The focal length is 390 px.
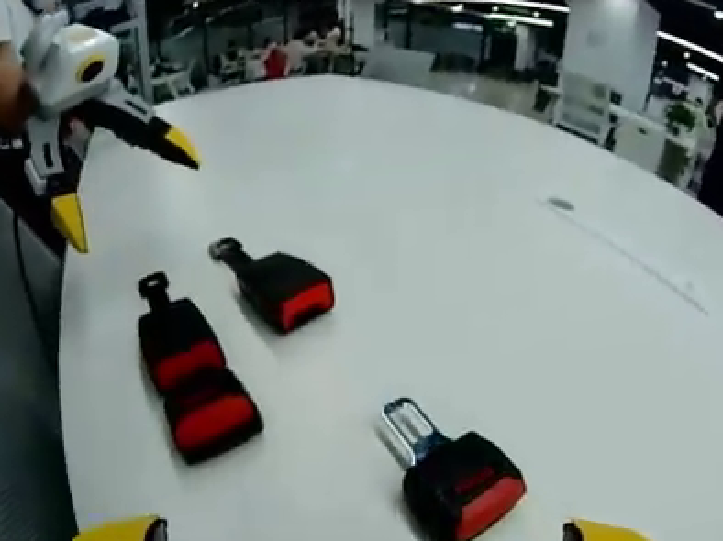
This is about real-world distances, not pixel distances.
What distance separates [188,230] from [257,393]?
0.26m

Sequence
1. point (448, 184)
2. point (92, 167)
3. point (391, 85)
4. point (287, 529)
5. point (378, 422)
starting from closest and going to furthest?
1. point (287, 529)
2. point (378, 422)
3. point (448, 184)
4. point (92, 167)
5. point (391, 85)

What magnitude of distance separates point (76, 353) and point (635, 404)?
0.45 m

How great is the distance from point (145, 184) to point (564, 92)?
275.1cm

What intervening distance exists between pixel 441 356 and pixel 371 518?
0.419 feet

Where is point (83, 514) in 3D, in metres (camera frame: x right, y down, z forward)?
(-0.163, 0.133, 0.150)

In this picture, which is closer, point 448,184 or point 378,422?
point 378,422

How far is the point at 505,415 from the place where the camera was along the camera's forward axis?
226mm

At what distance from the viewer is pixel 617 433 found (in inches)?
8.36

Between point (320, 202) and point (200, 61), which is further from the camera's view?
point (200, 61)

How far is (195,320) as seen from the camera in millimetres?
246

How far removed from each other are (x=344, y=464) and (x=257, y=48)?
225.72 inches

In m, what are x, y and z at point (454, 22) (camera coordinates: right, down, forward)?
(1.277, -3.510, 4.547)

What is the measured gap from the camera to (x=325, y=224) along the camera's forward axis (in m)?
0.42

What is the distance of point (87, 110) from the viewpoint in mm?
271

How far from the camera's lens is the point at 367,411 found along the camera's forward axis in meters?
0.23

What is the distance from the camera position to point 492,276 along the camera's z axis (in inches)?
13.94

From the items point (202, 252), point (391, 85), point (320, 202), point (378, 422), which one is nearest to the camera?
point (378, 422)

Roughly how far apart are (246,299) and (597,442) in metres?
0.29

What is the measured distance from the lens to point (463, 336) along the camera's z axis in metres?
0.28

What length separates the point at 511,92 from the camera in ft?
15.12

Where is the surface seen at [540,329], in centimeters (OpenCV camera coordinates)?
(14.8, 4.4, 29.6)

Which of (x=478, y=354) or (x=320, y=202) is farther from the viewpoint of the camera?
(x=320, y=202)
